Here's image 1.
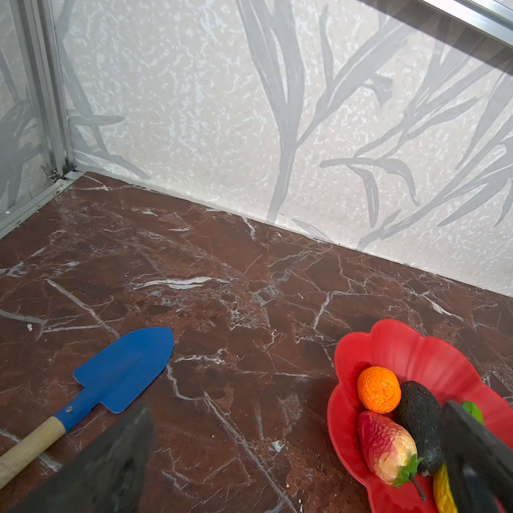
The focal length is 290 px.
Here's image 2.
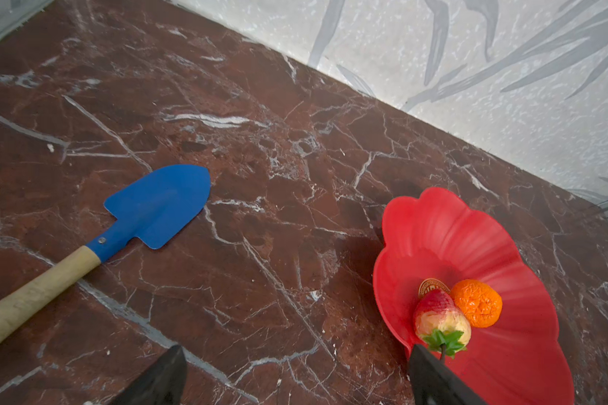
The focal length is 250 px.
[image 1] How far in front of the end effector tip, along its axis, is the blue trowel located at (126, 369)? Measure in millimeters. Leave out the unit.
156

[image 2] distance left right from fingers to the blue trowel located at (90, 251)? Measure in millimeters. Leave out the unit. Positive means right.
-155

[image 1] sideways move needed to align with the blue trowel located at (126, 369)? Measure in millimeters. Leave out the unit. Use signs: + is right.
-170

